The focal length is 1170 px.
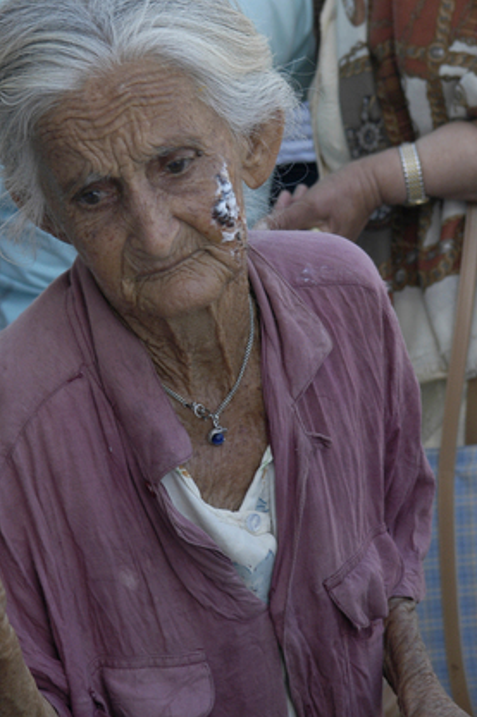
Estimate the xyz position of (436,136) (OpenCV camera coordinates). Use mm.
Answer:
(403, -452, 2373)

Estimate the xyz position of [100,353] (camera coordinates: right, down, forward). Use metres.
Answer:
(-0.21, -0.01, 1.79)

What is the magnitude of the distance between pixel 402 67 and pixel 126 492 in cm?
110

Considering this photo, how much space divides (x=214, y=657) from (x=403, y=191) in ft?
3.52

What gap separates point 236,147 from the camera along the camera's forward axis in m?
1.84

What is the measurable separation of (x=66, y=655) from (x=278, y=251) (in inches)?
29.8

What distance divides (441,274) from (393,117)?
0.35 m

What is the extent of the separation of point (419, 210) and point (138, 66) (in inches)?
39.4

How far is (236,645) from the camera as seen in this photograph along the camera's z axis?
1.80 m

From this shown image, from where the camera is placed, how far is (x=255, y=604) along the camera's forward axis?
1.80 meters

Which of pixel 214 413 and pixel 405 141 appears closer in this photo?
pixel 214 413

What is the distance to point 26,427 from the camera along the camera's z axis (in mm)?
1739

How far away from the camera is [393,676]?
1956mm

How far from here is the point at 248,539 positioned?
1822mm

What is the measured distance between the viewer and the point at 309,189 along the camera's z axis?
2.48 meters

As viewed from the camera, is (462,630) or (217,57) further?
(462,630)

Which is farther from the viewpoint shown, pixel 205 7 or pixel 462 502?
pixel 462 502

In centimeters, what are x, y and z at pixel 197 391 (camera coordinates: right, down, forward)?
(-7, 5, 189)

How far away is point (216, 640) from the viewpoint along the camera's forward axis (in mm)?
1790

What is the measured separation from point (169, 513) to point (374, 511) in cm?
43

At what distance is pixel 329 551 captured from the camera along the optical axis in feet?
6.09
